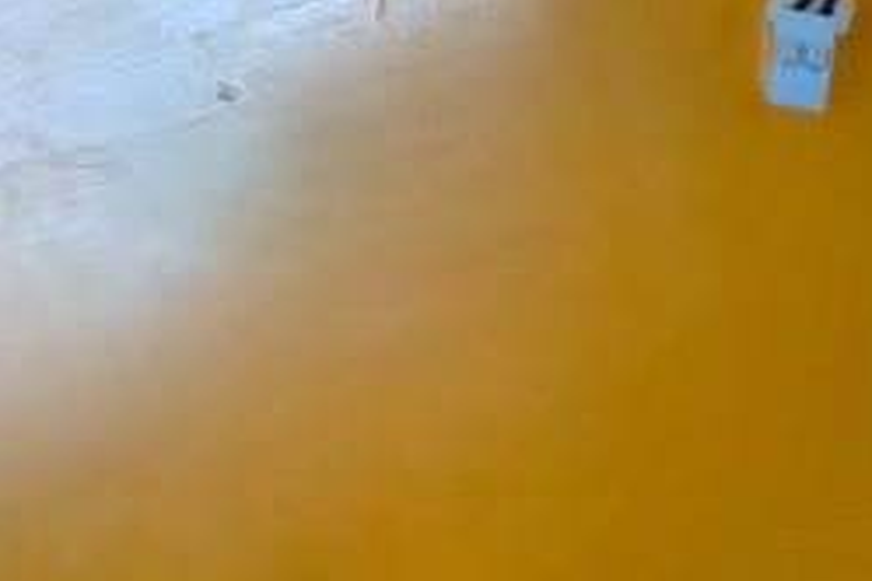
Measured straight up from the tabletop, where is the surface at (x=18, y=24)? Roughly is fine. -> Approximately 0 cm
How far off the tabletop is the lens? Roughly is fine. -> Approximately 11 cm
